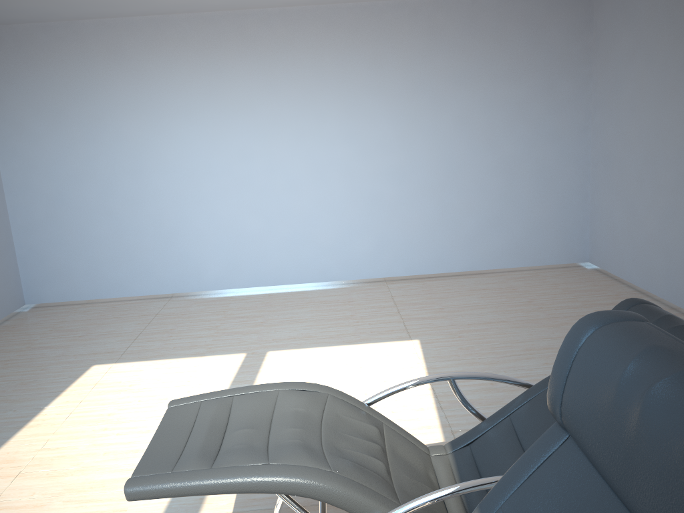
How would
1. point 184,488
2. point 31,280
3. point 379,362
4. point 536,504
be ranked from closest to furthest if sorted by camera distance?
1. point 536,504
2. point 184,488
3. point 379,362
4. point 31,280

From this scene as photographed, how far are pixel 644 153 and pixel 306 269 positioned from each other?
11.6 feet

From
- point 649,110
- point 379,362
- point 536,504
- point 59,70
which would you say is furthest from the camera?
point 59,70

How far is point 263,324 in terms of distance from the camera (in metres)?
5.43

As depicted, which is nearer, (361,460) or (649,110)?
(361,460)

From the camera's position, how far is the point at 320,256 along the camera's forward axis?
258 inches

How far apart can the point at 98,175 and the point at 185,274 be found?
1.38 meters

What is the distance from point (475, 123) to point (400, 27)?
1.28 m

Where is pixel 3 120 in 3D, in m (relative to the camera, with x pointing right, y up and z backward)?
(-3.49, 1.40, -6.11)

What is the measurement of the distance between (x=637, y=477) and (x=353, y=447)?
1180 millimetres

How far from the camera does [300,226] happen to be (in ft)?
21.2

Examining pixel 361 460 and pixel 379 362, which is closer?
pixel 361 460

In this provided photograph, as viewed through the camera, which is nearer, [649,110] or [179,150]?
[649,110]

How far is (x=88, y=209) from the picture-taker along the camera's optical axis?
6.34 m

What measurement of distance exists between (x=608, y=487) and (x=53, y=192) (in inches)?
249

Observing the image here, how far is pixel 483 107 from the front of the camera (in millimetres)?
6283

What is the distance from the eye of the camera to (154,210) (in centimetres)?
637

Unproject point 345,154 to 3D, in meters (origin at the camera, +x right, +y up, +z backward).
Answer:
(0.04, 1.09, -6.33)

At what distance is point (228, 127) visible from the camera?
622cm

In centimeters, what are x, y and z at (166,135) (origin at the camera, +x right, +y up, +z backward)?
(-184, 127, -621)

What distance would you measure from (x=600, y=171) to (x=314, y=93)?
10.2ft

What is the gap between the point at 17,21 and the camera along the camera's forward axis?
228 inches

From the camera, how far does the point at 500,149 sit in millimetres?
6383
